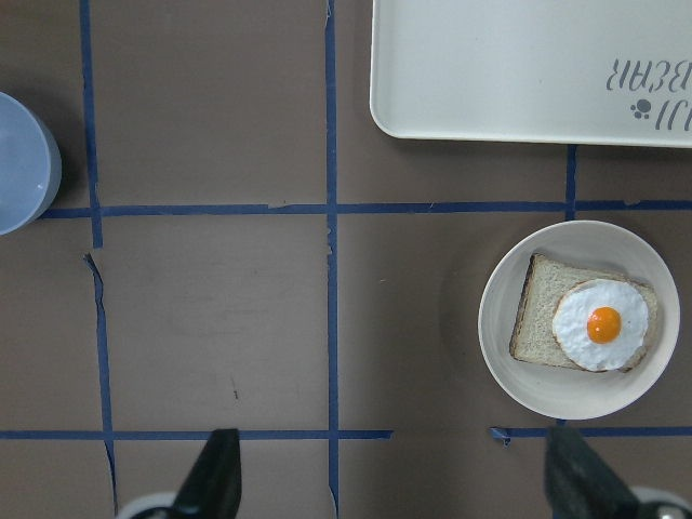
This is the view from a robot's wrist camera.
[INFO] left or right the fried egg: right
